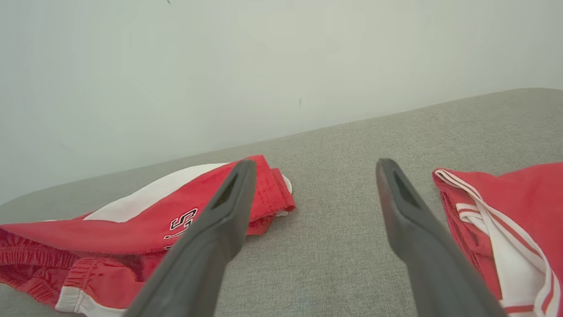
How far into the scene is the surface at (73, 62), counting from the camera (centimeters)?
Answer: I'd say 63.7 centimeters.
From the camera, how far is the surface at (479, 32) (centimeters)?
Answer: It's about 48.8 centimeters away.
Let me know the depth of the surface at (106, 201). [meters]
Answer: Estimated at 0.448 meters.
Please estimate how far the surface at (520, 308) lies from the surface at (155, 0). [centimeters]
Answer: They're about 65.0 centimeters apart.
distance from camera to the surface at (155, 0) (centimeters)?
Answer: I'd say 54.9 centimeters.
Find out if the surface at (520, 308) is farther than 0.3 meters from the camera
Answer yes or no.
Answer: No.
